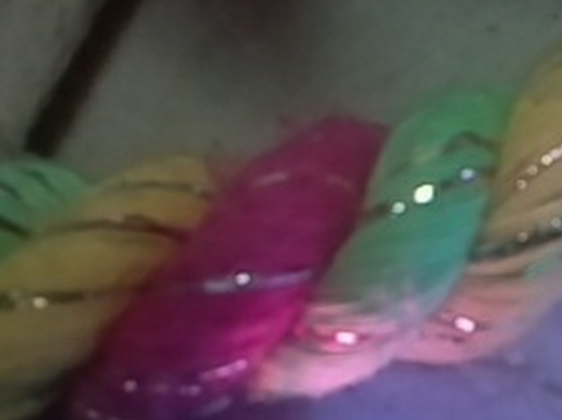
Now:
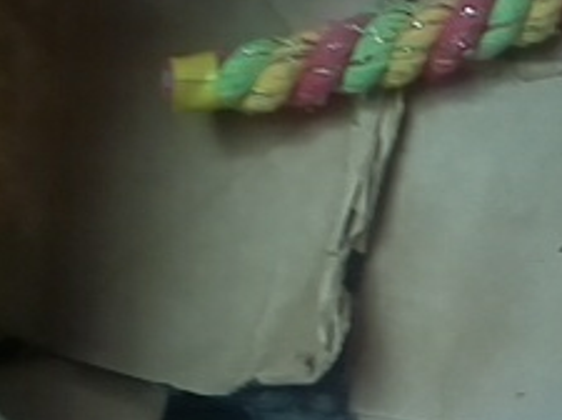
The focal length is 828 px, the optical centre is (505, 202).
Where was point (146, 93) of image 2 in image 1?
out of view
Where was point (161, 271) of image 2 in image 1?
out of view
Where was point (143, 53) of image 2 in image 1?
out of view
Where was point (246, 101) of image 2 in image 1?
out of view
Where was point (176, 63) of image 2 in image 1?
out of view
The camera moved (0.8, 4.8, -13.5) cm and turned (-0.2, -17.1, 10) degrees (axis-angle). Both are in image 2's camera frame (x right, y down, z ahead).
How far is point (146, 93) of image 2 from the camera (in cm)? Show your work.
Same point in image 1: out of view, so can't triangulate
Depth: about 21.2 cm
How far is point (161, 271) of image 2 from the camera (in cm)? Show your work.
Same point in image 1: out of view, so can't triangulate
Depth: about 21.2 cm
